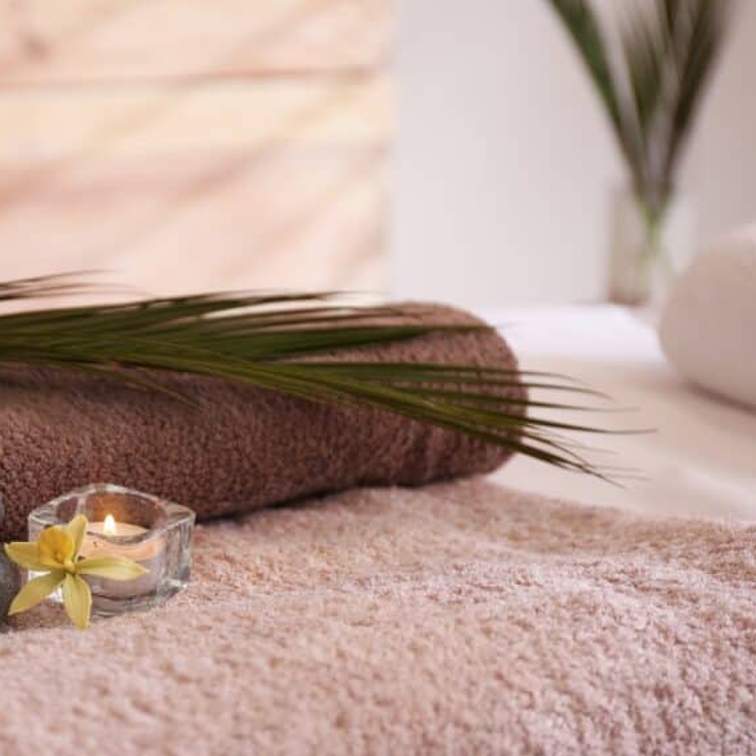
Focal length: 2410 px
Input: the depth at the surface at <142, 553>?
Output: 994 millimetres
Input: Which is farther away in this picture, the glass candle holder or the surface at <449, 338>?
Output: the surface at <449, 338>
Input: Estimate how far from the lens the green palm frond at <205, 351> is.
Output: 1082 millimetres
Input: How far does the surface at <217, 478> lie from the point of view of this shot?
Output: 1109 millimetres
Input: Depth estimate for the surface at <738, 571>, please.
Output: 1014 millimetres
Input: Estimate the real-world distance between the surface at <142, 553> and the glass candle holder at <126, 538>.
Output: 10 millimetres
